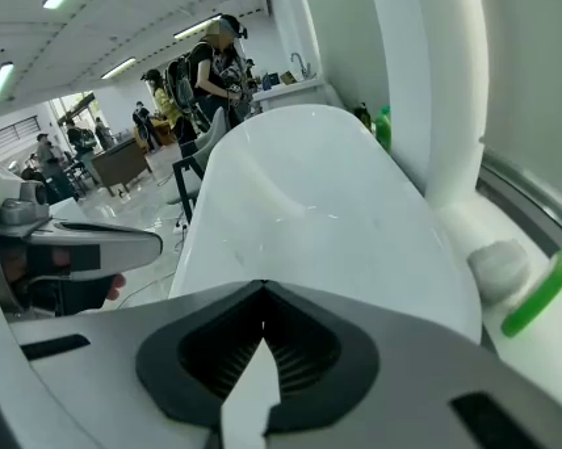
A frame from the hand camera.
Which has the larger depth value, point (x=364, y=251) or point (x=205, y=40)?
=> point (x=205, y=40)
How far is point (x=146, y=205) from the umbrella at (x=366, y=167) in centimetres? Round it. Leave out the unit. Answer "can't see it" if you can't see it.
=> can't see it
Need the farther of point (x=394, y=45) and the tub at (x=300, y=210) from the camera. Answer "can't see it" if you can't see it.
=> tub at (x=300, y=210)
